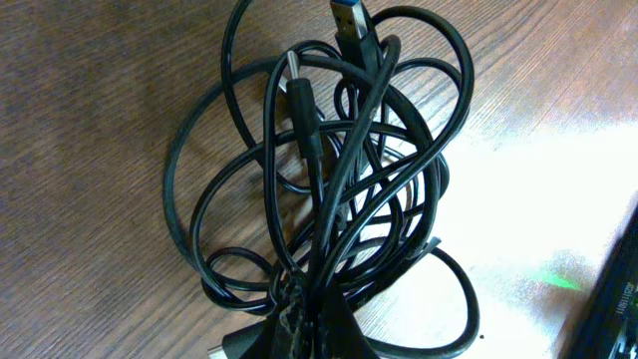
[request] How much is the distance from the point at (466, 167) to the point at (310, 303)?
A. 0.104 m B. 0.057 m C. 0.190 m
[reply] C.
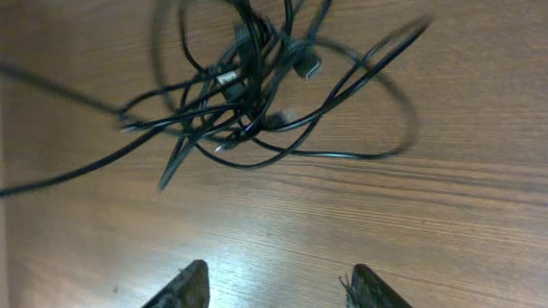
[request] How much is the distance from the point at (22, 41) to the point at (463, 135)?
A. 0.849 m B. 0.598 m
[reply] A.
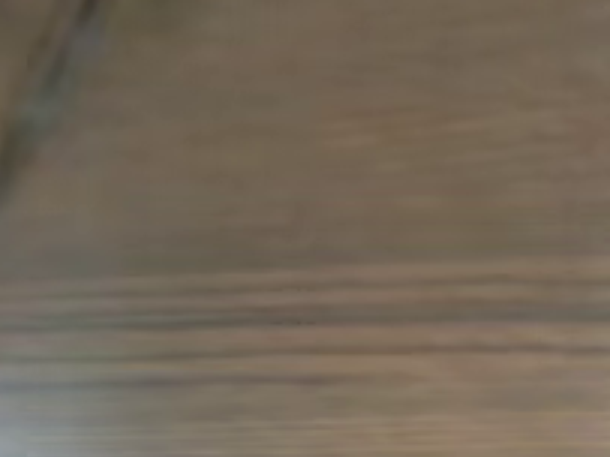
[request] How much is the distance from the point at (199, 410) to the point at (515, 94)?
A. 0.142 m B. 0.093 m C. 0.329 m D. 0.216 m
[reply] A.
